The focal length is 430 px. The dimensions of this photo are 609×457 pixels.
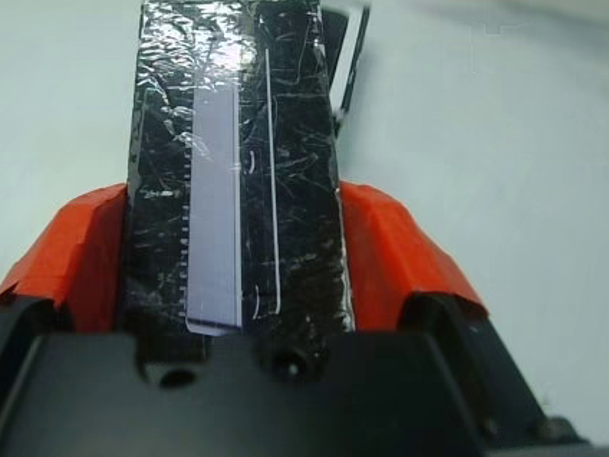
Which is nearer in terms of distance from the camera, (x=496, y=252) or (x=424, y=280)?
(x=424, y=280)

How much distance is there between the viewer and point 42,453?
0.042m

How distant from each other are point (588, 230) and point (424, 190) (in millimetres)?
72

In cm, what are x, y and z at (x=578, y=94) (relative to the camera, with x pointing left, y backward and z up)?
(-15.9, -28.4, 7.9)

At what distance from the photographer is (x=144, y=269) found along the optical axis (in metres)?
0.107

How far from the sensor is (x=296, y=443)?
0.047 meters

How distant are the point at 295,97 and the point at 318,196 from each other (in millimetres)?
34

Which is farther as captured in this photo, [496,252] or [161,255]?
[496,252]

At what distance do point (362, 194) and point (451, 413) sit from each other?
71mm

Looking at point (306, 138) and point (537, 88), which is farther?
point (537, 88)

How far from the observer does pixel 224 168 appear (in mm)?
121

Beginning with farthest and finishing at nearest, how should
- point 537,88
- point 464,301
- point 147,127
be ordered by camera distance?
point 537,88
point 147,127
point 464,301

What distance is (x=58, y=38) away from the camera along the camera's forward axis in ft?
0.698

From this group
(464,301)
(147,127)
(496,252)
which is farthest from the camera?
(496,252)

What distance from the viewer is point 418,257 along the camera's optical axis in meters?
0.094

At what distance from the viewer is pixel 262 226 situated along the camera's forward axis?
11.5 centimetres

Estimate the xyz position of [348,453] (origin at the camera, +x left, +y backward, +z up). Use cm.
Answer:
(-0.5, -4.7, -2.4)

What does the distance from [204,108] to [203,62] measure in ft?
0.060

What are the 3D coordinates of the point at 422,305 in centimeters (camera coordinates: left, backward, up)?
(-2.2, -8.6, -1.5)

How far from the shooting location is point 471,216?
198mm

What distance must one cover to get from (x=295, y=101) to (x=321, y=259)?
0.051 m

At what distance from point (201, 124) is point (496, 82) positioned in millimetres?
211

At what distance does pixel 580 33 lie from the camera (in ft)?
1.105
